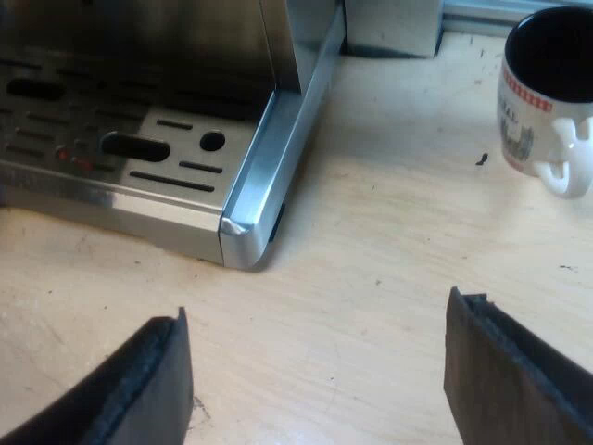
distance camera to the wooden tabletop located at (x=389, y=242)	422mm.
the spot at (x=67, y=161) distance to camera	427mm.
camera depth of the spot at (x=29, y=22)	441mm.
the spot at (x=93, y=154) depth from viewpoint	428mm.
the spot at (x=29, y=382) ↔ the wooden tabletop located at (x=389, y=242) distance	277mm.
the spot at (x=102, y=213) z distance from camera	406mm.
